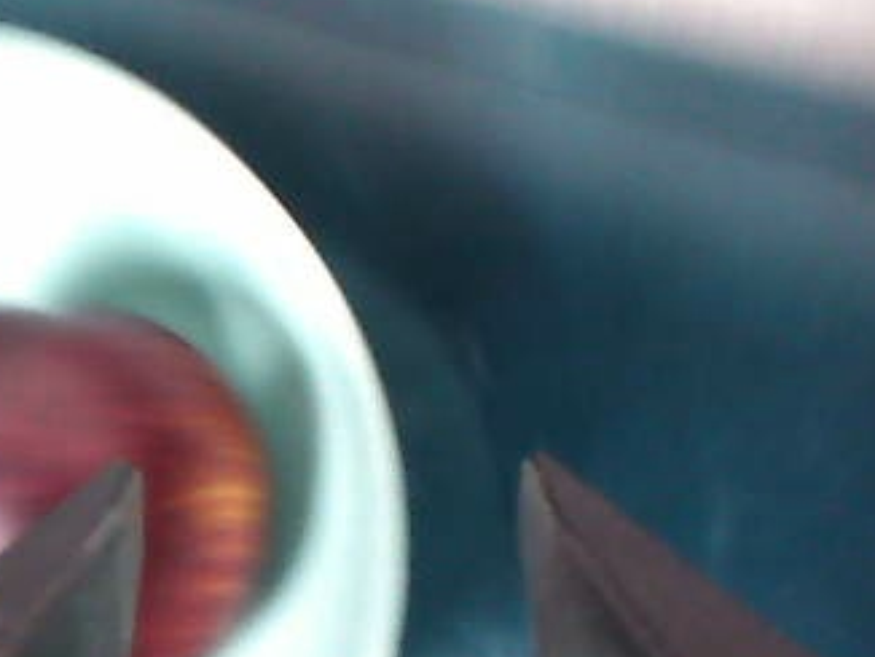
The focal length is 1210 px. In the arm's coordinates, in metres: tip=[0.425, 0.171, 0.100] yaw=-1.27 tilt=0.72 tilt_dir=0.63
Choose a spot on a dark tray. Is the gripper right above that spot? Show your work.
Dark tray: at (830, 333)
Spot straight below the gripper: (365, 509)
Error right in the picture: about 0.058 m
Error up in the picture: about 0.028 m
Picture right, in the arm's axes = (cos(yaw), sin(yaw)) = (cos(-1.27), sin(-1.27)) = (0.296, -0.955)
Picture up, in the arm's axes = (-sin(yaw), cos(yaw)) = (0.955, 0.296)
Move = error right * picture right + error up * picture up = 0.058 * (0.296, -0.955) + 0.028 * (0.955, 0.296) = (0.044, -0.047) m
Target = tip + move = (0.425, 0.171) + (0.044, -0.047) = (0.469, 0.124) m
Length of the move = sqrt(0.044^2 + (-0.047)^2) = 0.064 m
Lined up (within 0.02 m)? 0.064 >= 0.02, so no
